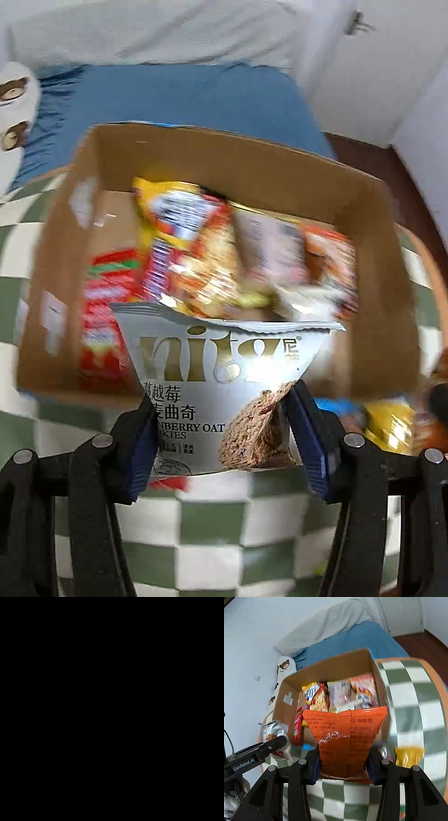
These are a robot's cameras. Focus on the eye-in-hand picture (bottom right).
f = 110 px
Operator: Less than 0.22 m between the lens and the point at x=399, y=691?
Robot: No.
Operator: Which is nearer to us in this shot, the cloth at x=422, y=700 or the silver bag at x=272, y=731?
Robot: The silver bag.
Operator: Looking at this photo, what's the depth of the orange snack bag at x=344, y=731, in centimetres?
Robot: Roughly 8.2 cm.
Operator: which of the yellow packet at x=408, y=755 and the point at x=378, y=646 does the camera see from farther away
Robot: The point at x=378, y=646.
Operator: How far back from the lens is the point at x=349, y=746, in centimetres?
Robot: Roughly 8.2 cm.
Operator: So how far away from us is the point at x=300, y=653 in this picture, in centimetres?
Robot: Roughly 149.6 cm.
